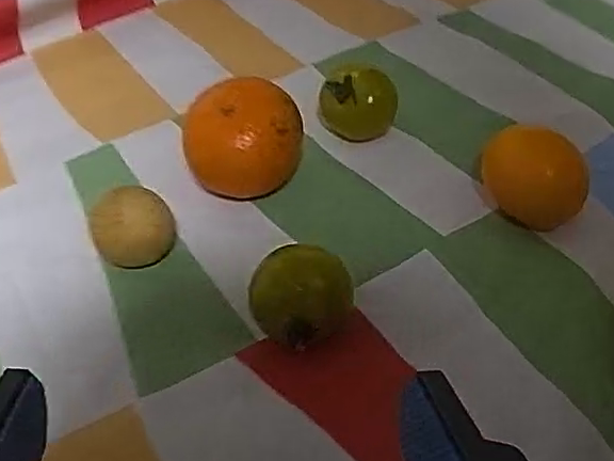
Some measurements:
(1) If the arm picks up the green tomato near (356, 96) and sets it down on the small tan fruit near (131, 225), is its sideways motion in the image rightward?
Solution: no
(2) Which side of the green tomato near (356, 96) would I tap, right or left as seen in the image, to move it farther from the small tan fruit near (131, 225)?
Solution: left
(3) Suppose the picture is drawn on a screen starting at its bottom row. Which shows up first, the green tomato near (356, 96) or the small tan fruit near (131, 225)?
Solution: the small tan fruit
